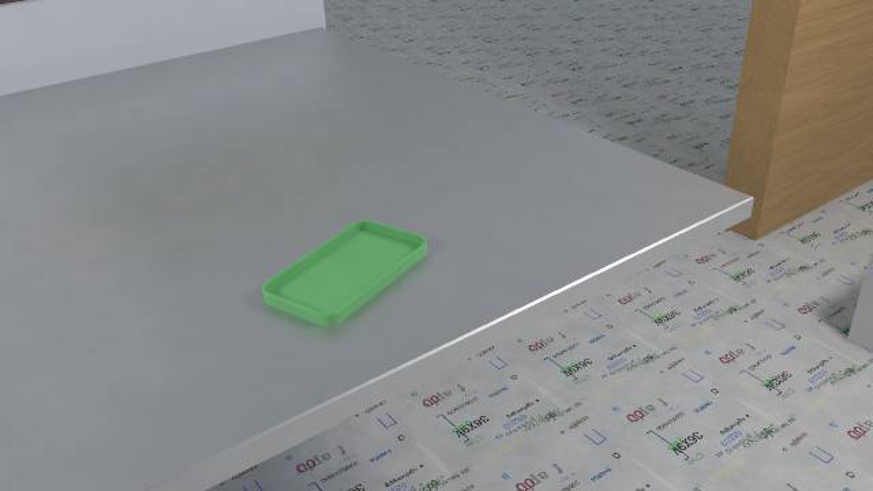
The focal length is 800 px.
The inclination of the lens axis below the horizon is 30 deg.
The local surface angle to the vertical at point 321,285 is 90 deg.
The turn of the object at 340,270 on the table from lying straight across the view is 56 deg.
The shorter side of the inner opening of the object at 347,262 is 3.7 in.
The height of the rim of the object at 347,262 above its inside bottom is 0.5 in.
